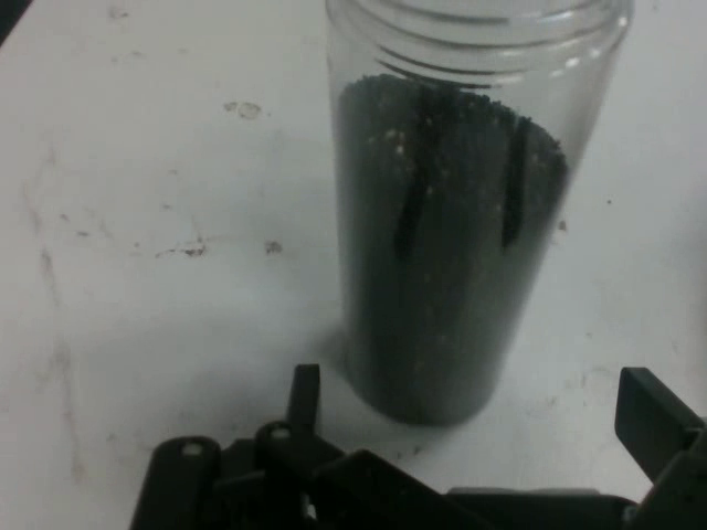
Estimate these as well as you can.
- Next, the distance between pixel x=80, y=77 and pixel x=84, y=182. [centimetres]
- 8.3cm
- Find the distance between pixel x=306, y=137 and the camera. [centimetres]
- 34.8cm
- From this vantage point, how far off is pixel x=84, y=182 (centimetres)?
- 33.1cm
